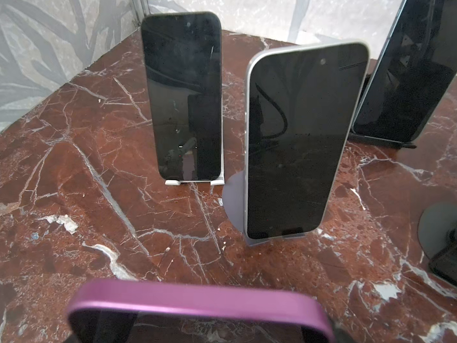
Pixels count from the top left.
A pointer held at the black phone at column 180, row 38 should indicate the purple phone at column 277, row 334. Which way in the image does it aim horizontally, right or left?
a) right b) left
a
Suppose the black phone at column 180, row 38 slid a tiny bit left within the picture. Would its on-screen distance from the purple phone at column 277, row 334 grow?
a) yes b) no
a
